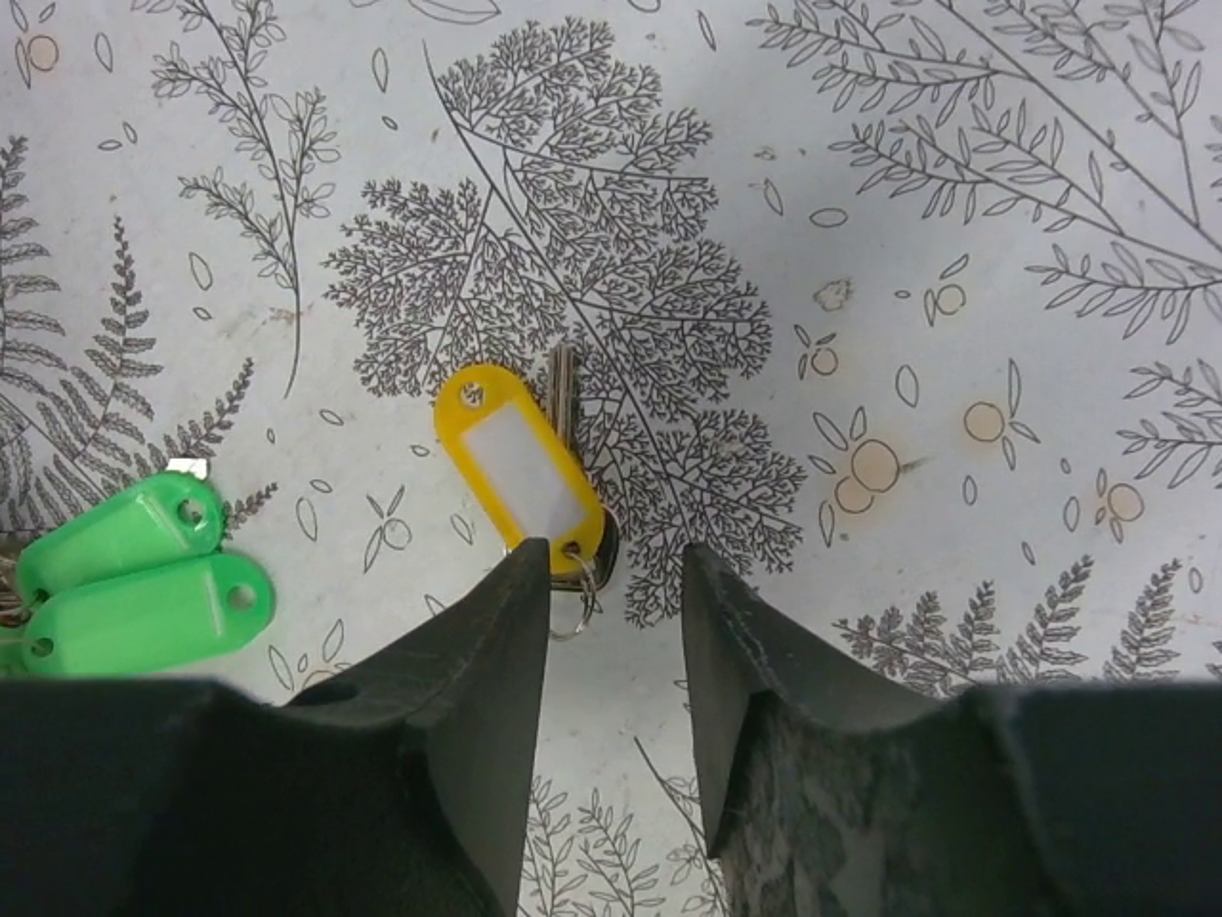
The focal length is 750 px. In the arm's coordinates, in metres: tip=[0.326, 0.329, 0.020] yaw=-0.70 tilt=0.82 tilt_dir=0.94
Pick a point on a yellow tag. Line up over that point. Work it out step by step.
Yellow tag: pixel (527, 482)
Spot straight below the gripper: (619, 550)
Gap right in the image ≈ -0.019 m
Gap up in the image ≈ 0.015 m
Image right, in the arm's axes = (cos(yaw), sin(yaw)) = (cos(-0.70), sin(-0.70)) = (0.765, -0.644)
Image up, in the arm's axes = (-sin(yaw), cos(yaw)) = (0.644, 0.765)
Move = gap right · image right + gap up · image up = -0.019 · (0.765, -0.644) + 0.015 · (0.644, 0.765) = (-0.005, 0.024) m
New position = tip + move = (0.326, 0.329) + (-0.005, 0.024) = (0.321, 0.353) m
Distance to move = √((-0.005)² + 0.024²) = 0.025 m
Lined up to begin with (within 0.02 m)? 0.025 ≥ 0.02, so no
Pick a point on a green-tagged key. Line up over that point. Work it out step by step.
Green-tagged key: pixel (184, 612)
Spot straight below the gripper: (619, 550)
Gap right in the image ≈ -0.095 m
Gap up in the image ≈ -0.013 m
Image right, in the arm's axes = (cos(yaw), sin(yaw)) = (cos(-0.70), sin(-0.70)) = (0.765, -0.644)
Image up, in the arm's axes = (-sin(yaw), cos(yaw)) = (0.644, 0.765)
Move = gap right · image right + gap up · image up = -0.095 · (0.765, -0.644) + (-0.013) · (0.644, 0.765) = (-0.081, 0.051) m
New position = tip + move = (0.326, 0.329) + (-0.081, 0.051) = (0.245, 0.380) m
Distance to move = √((-0.081)² + 0.051²) = 0.096 m
Lined up to begin with (within 0.02 m)? 0.096 ≥ 0.02, so no
